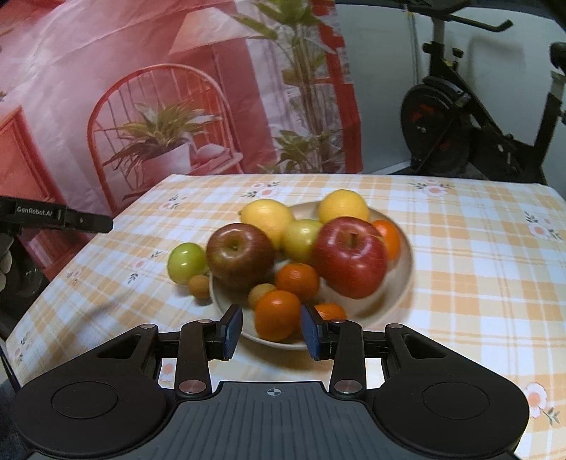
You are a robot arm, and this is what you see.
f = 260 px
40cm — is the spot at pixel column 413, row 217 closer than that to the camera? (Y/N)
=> Y
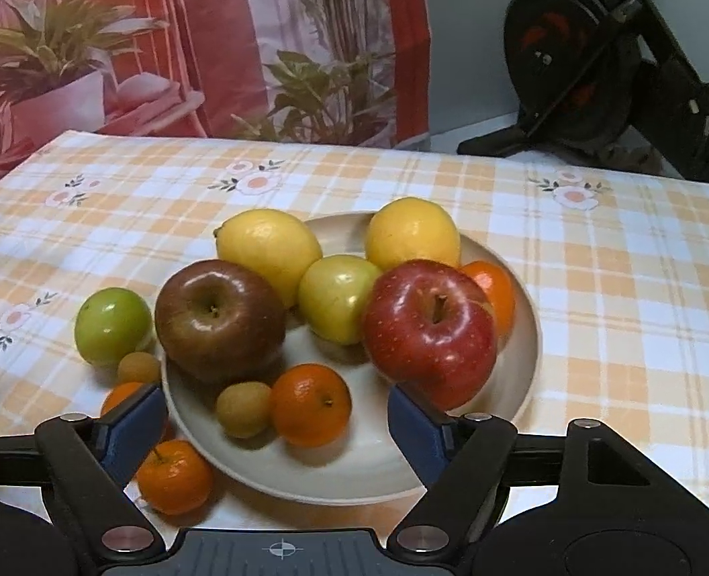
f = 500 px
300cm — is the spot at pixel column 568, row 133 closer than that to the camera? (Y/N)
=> Y
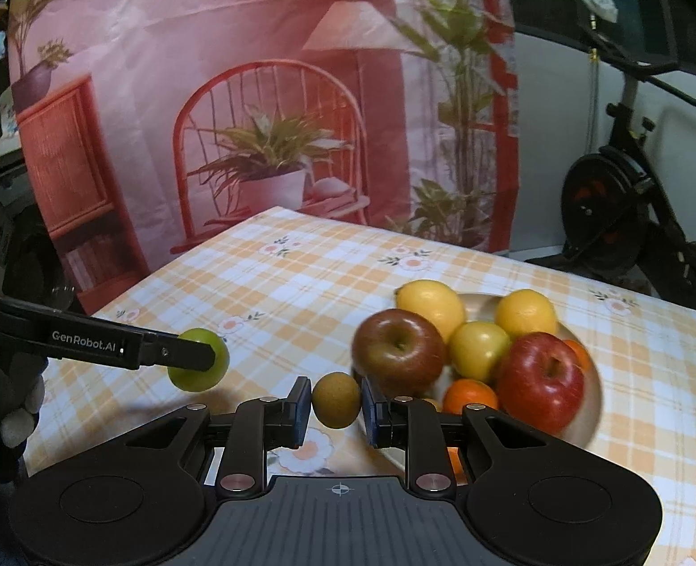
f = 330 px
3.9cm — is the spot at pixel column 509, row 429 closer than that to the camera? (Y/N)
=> N
